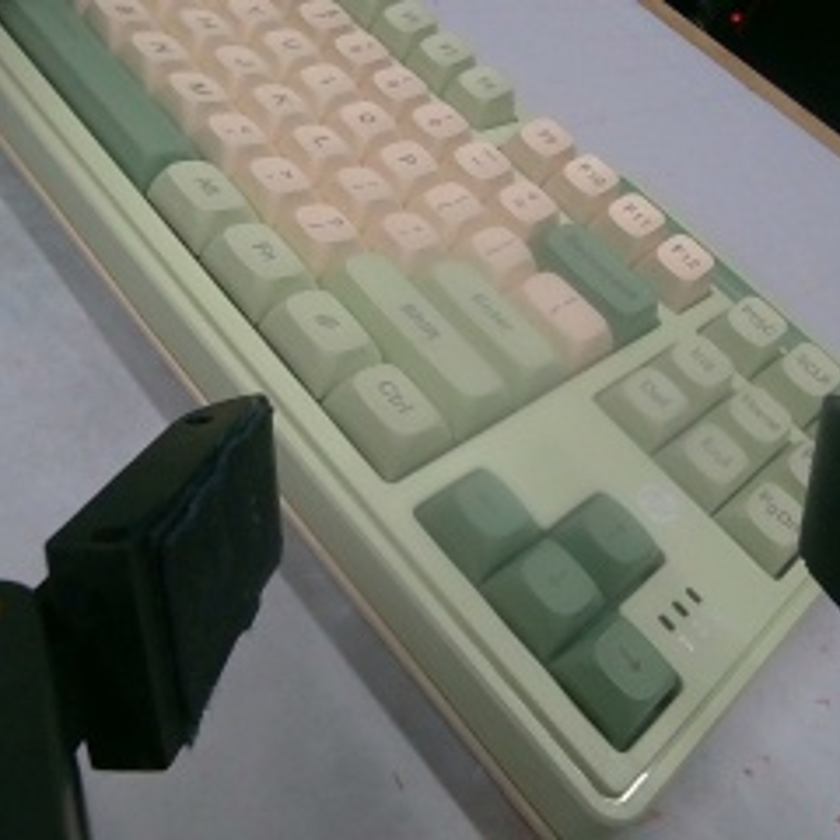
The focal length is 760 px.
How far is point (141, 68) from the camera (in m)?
0.20
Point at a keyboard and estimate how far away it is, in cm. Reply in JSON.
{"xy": [383, 253], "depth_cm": 18.5}
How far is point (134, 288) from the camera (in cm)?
17.1
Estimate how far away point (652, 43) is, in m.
0.43
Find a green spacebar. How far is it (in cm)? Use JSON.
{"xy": [134, 131], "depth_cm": 17.9}
